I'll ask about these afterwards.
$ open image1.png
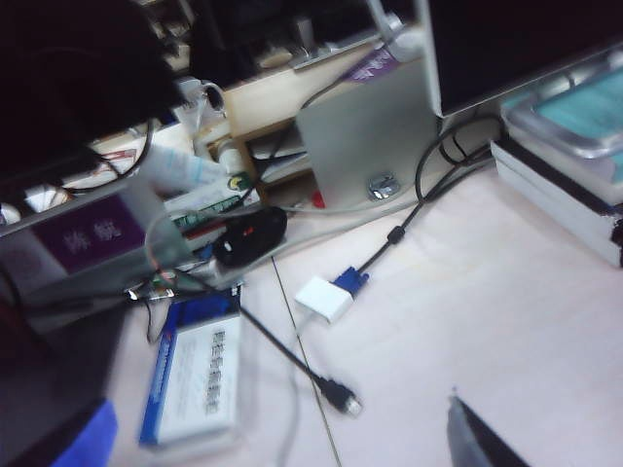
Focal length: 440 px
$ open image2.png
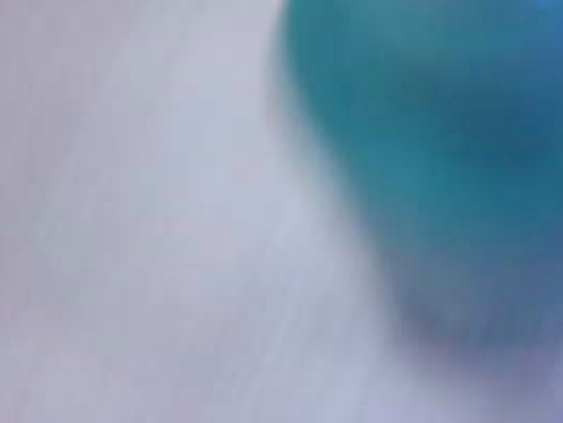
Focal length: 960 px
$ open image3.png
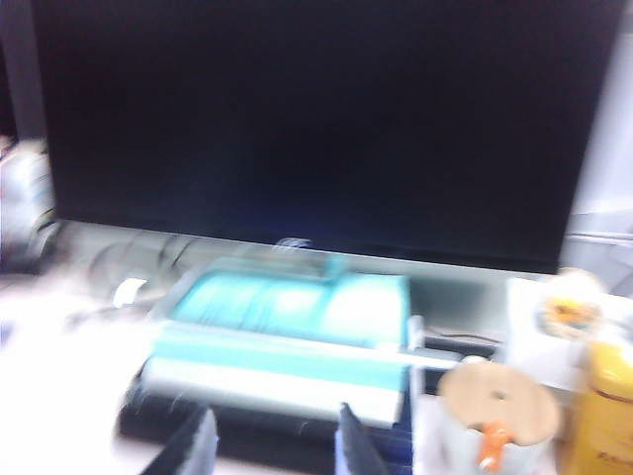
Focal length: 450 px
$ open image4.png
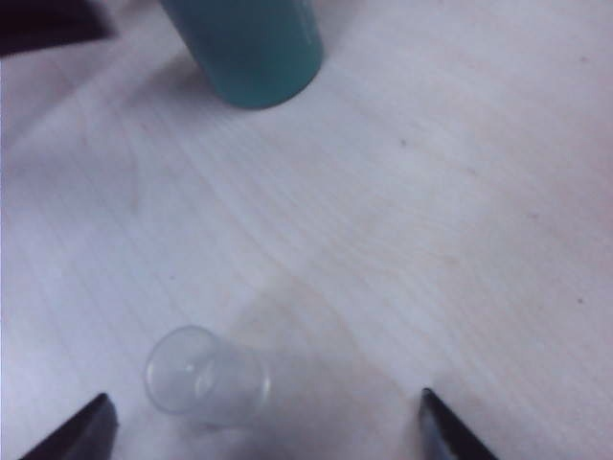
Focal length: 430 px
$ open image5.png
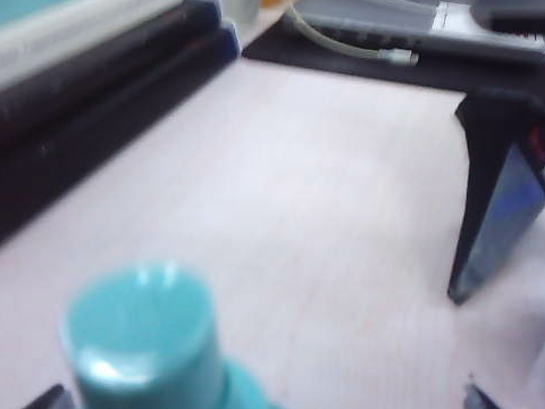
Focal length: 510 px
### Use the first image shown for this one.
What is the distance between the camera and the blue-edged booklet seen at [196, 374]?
0.461 metres.

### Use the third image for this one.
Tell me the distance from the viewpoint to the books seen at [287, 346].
0.440 metres.

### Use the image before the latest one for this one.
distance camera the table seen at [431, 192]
0.132 metres.

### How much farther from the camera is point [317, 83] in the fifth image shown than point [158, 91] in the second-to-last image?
0.204 metres.

